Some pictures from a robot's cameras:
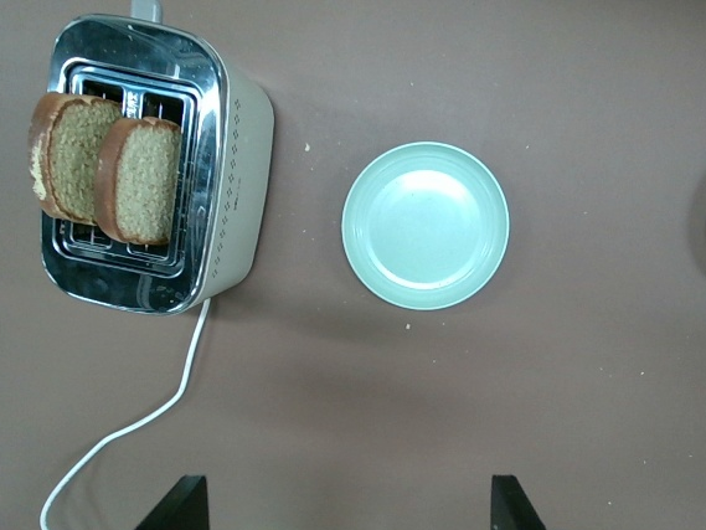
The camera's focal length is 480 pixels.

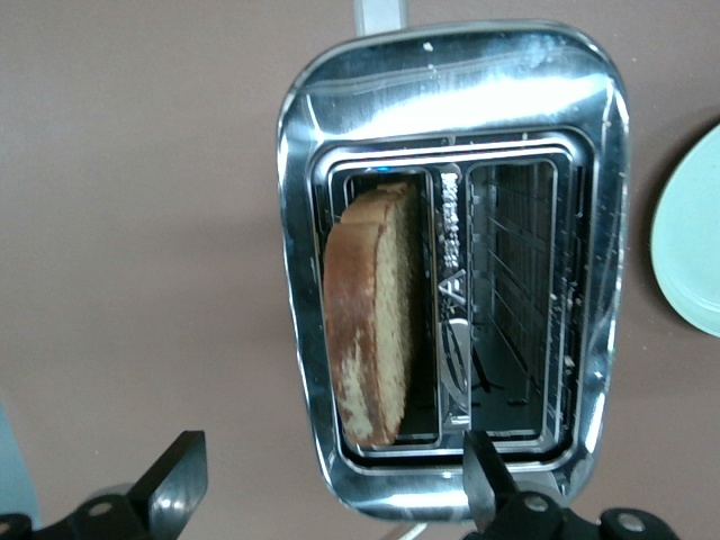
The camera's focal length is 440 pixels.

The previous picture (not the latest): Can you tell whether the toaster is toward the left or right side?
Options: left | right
left
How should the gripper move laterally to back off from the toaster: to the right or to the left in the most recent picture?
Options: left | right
left
